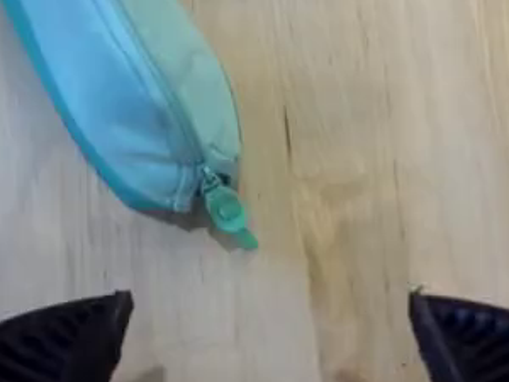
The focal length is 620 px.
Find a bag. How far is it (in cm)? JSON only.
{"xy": [128, 65], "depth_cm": 28.1}
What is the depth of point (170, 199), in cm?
32.7
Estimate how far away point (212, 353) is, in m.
0.347
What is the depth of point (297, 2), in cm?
40.2
